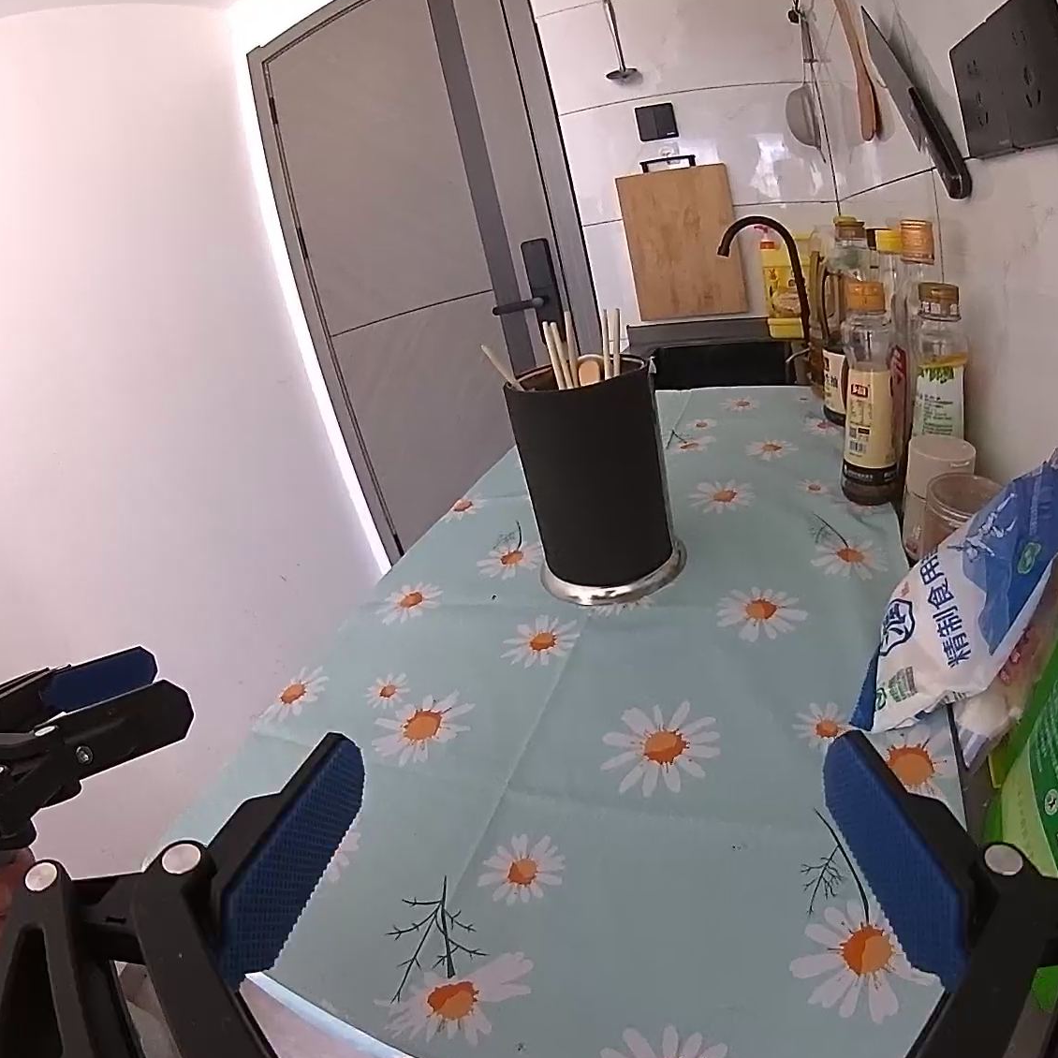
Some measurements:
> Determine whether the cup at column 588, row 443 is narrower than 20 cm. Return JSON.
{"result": true}
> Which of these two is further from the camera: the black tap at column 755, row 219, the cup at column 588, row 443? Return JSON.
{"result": "black tap"}
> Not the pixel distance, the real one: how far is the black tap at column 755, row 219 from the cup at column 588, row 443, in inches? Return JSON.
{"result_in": 34.2}
